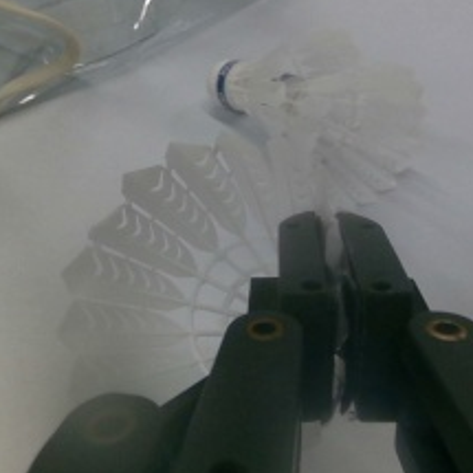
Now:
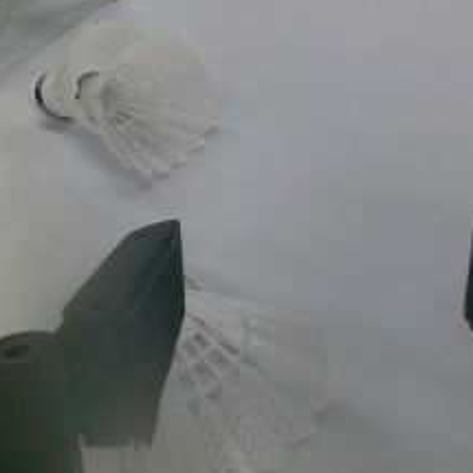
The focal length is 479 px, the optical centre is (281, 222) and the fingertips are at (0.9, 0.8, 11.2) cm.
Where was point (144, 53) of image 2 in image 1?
[357, 70]
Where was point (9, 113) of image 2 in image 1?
[177, 88]
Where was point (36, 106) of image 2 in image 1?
[213, 92]
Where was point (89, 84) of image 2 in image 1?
[286, 87]
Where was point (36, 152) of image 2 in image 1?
[202, 142]
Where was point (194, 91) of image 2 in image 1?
[400, 124]
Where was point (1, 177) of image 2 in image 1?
[163, 162]
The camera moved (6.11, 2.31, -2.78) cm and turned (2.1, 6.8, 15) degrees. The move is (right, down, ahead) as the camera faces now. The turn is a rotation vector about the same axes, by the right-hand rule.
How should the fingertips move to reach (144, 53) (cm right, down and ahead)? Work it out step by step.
Match in image 1: (357, 70)
Lens distortion: small
With the camera's turn undone = (357, 70) rotated by (-2.1, -6.8, -15) degrees = (261, 83)
Parallax in x = 261 - 144 = 117 px
Pixels from centre = 261 - 281 = -20 px
Depth = (focal length * move right - pixels from centre * move ahead) / parallax = (479 * 6.11 - (-20) * (-2.78)) / 117 = (2926.69 - 55.6) / 117 = 2871.09 / 117 = 24.5 cm
Right of the camera = (x - centre x) * depth / focal length = (144 - 281) * 24.5 / 479 = -7.0 cm
Down from the camera = (y - centre y) * depth / focal length = (53 - 222) * 24.5 / 479 = -8.6 cm
From the fingertips = (right, down, depth) - fingertips = (-7.0, -8.6, 24.5) - (0.9, 0.8, 11.2) = (-7.9, -9.4, 13.3) cm
Would closing now pinch that exact spot? no
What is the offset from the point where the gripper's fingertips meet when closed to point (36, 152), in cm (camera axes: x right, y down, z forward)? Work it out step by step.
Match in image 1: (202, 142)
Lens distortion: small
With the camera's turn undone = (202, 142) rotated by (-2.1, -6.8, -15) degrees = (127, 189)
Parallax in x = 127 - 36 = 91 px
Pixels from centre = 127 - 281 = -154 px
Depth = (focal length * move right - pixels from centre * move ahead) / parallax = (479 * 6.11 - (-154) * (-2.78)) / 91 = (2926.69 - 428.12) / 91 = 2498.57 / 91 = 27.5 cm
Right of the camera: about -14.2 cm
Down from the camera: about -4.1 cm
From the fingertips = (right, down, depth) - fingertips = (-14.2, -4.1, 27.5) - (0.9, 0.8, 11.2) = (-15.1, -4.9, 16.3) cm
Would closing now pinch that exact spot? no
